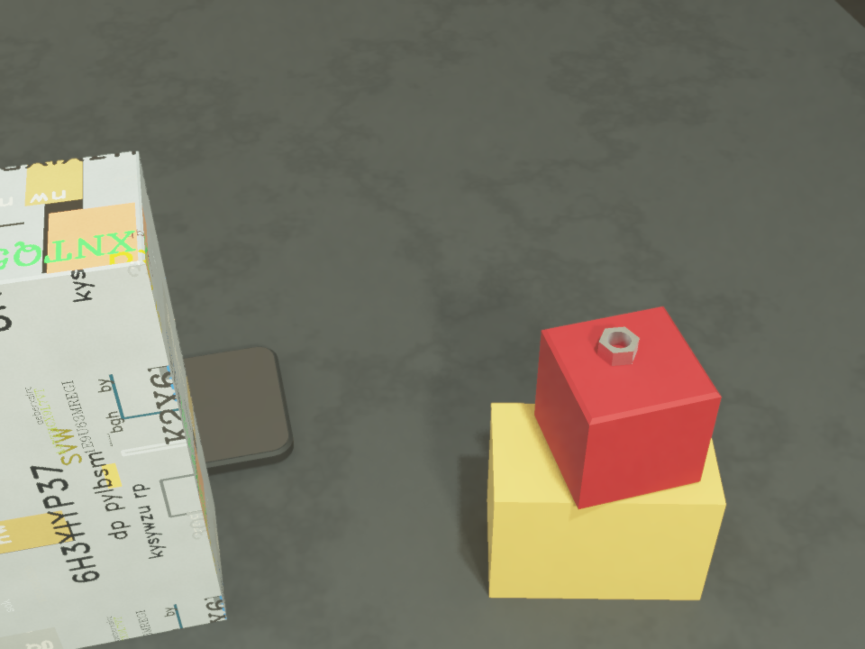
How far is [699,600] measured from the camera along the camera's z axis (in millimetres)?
465

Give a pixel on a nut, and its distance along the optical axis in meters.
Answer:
[621,340], 0.412 meters

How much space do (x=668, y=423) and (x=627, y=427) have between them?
1.6cm

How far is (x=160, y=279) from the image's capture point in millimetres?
385

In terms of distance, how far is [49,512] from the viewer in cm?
39.3

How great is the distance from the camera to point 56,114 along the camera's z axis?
73.7cm

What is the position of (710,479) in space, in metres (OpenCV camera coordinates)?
(0.106, 0.059, 0.431)

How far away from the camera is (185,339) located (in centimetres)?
58.0

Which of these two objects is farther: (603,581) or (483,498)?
(483,498)

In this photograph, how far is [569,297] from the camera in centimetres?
60.2

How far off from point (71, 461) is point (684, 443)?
214 mm

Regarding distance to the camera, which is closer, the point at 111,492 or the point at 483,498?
the point at 111,492

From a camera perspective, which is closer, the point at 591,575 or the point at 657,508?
the point at 657,508

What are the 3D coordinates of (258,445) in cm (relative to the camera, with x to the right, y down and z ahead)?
(-7.9, 5.5, 51.6)

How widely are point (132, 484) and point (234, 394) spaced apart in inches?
5.88

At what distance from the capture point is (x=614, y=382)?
15.76 inches

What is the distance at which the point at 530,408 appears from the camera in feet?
1.504

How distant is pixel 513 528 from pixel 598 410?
71 millimetres
